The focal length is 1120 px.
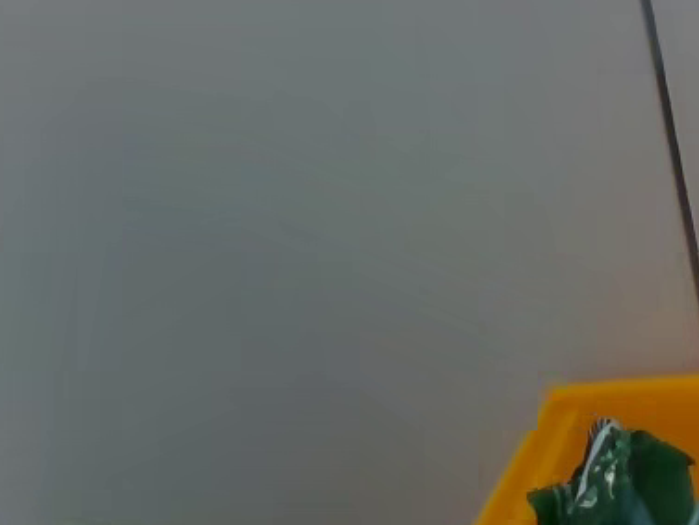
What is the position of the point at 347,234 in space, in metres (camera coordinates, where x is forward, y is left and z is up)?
(0.436, 0.001, 0.011)

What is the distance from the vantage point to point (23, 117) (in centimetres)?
49.6

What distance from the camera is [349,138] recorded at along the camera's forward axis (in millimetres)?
423

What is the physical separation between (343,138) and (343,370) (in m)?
0.096

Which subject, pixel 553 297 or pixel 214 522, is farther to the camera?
pixel 214 522

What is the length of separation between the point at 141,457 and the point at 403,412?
0.466 feet

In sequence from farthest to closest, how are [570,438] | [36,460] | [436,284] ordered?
1. [36,460]
2. [436,284]
3. [570,438]

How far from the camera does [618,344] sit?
0.398 metres

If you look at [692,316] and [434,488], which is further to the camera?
[434,488]

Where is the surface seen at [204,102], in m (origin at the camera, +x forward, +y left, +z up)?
(0.447, 0.058, 0.064)

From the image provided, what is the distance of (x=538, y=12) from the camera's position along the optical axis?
374 mm

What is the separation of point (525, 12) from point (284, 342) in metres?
0.171

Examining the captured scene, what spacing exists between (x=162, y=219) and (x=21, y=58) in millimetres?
94

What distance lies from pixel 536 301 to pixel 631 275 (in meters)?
0.037

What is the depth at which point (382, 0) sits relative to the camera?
39.9cm

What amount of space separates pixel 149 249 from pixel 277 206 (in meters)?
0.070

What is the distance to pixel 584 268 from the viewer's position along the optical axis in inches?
15.53

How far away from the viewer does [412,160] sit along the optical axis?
0.414 meters

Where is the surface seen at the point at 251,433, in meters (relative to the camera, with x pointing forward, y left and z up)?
(0.488, 0.042, -0.074)

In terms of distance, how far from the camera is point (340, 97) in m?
0.419

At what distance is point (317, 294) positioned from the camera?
0.451 metres

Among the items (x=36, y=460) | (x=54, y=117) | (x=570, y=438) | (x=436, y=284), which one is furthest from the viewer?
(x=36, y=460)

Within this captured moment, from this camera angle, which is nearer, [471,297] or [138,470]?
[471,297]
